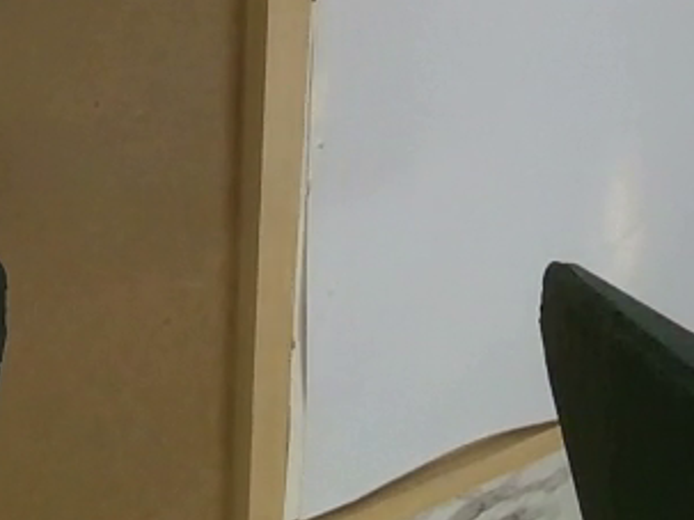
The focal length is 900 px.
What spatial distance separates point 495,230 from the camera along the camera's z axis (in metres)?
0.382

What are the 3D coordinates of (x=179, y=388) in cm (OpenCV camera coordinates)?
(-5.8, 4.4, 31.5)

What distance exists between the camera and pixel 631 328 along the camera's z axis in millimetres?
114

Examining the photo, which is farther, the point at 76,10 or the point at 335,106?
the point at 335,106

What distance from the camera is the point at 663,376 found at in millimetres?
101

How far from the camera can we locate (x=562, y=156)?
0.389 m

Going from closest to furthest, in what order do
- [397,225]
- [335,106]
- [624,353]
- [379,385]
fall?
[624,353] → [335,106] → [397,225] → [379,385]

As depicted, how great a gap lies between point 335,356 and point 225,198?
90mm

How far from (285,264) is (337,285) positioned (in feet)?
0.106

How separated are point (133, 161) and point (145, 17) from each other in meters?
0.044

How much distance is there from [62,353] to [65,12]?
0.351 ft

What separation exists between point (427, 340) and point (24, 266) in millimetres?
179

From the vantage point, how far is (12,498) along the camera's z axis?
0.293m

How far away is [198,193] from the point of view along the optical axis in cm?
28.8

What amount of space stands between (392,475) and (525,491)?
103 millimetres

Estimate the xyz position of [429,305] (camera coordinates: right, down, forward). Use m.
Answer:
(0.034, 0.018, 0.375)

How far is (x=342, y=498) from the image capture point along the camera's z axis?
390 mm

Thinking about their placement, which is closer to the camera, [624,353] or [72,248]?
[624,353]

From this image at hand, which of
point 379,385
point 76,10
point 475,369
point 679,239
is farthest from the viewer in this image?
point 679,239

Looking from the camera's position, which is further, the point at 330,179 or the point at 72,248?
the point at 330,179

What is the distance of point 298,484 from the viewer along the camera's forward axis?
0.371 meters

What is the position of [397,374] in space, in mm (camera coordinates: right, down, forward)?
(21, 47, 380)

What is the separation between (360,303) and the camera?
0.352 metres
